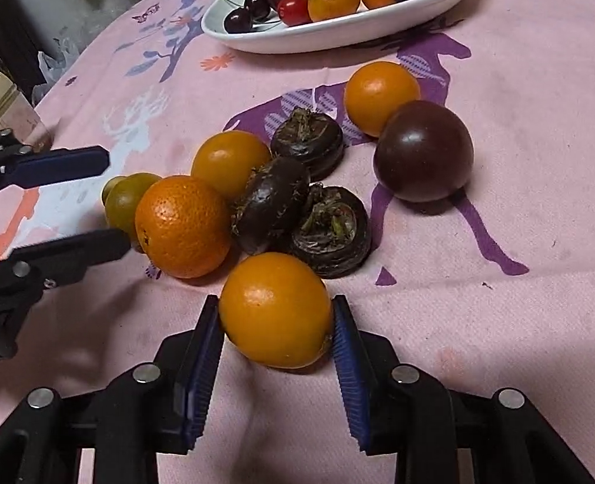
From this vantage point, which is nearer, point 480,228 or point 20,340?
point 480,228

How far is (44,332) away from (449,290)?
219mm

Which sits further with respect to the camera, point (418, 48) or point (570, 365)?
point (418, 48)

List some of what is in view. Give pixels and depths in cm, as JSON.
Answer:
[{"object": "orange fruit", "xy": [276, 310], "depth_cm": 10.2}]

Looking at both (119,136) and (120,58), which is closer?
(119,136)

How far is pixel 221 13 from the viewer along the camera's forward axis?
29.8 cm

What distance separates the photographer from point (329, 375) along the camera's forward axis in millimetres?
119

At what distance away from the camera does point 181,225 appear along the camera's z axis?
0.135 m

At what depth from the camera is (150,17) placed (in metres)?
0.485

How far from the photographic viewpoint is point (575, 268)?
4.04 inches

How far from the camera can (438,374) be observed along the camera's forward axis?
10.6cm

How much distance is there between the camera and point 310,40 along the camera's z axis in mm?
204

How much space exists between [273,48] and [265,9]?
0.095 meters

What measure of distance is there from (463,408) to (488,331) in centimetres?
4.4

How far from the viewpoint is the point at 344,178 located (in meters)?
0.168

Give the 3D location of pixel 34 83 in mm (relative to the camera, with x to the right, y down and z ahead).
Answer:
(-1179, -693, 1191)

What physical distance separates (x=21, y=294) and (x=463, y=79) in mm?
240

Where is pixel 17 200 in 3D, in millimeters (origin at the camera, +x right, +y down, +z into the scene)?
(-301, -39, 304)
